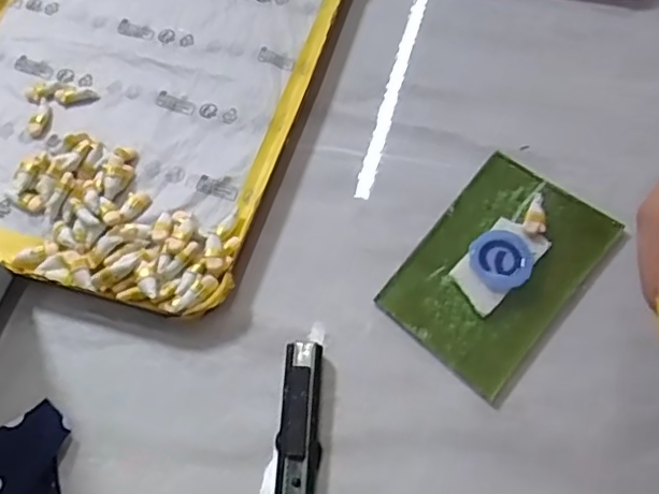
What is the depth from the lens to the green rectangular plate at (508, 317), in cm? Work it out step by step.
Edge pixels: (559, 187), (431, 355)
Physical size across the line of sight ≈ 9.4 cm
Size in the image = √((559 − 431)² + (355 − 187)²) = 211 px
Focal length ≈ 650 px
Depth = focal length × physical size ÷ size in the image = 650 × 9.4 ÷ 211 = 29.0 cm
